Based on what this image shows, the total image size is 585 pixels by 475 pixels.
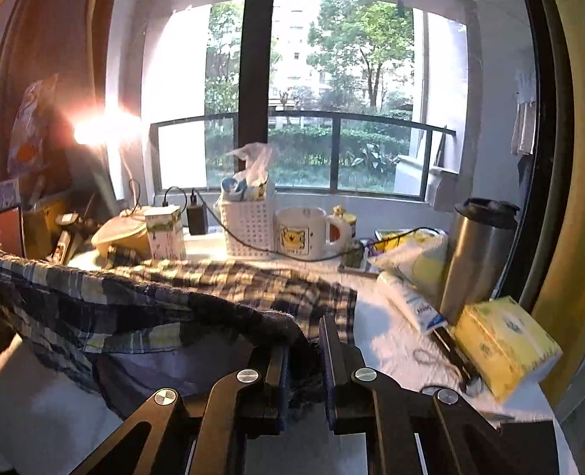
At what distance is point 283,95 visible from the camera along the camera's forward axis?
196.8 centimetres

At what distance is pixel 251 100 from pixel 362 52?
2.165 metres

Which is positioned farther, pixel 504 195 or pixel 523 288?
pixel 504 195

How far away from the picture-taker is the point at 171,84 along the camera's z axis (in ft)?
5.805

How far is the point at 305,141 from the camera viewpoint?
6.480ft

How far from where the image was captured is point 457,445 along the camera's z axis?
37 mm

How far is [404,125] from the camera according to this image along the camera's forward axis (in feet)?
5.880

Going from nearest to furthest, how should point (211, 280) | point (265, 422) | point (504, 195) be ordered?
point (265, 422), point (211, 280), point (504, 195)

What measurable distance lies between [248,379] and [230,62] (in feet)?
7.584

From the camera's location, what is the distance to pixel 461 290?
0.279m

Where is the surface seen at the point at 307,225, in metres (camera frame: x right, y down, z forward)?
(0.026, -0.021, 0.470)

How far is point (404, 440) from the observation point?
4.3cm

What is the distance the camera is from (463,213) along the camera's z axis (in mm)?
260

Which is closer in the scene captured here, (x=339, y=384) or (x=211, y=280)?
(x=339, y=384)

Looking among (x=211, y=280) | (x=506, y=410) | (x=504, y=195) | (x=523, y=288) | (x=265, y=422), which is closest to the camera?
(x=265, y=422)

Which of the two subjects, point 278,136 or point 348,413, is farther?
point 278,136

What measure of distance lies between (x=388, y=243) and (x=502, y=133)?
5.824ft

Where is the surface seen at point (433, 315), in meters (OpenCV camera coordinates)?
(0.186, 0.100, 0.302)

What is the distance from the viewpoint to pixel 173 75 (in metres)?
1.743

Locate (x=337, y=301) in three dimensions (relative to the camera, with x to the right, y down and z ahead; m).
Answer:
(0.057, 0.081, 0.324)

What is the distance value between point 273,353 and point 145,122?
7.593ft

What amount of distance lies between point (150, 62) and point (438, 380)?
2519 millimetres

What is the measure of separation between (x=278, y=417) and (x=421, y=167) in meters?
2.274
